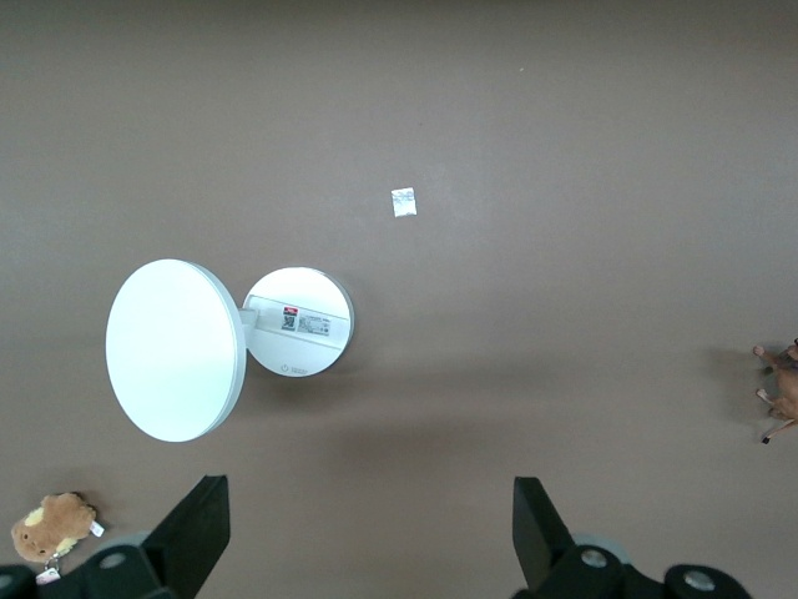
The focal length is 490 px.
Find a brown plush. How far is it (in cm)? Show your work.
Location: (45, 535)
Opposite edges: (37, 509), (72, 548)
Size in pixels = sqrt((72 - 37)**2 + (548 - 509)**2) = 52 px
True size ~ 5.9 cm
Depth = focal length * true size / size in pixels = 490 * 5.9 / 52 = 55.6 cm
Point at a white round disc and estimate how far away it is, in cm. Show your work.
Location: (176, 343)
Opposite edges: (175, 260), (175, 441)
Size in pixels = 441 - 260 = 181 px
True size ~ 11.7 cm
Depth = focal length * true size / size in pixels = 490 * 11.7 / 181 = 31.7 cm
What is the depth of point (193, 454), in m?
0.565
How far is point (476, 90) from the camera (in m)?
0.532
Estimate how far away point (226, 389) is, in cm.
29.6
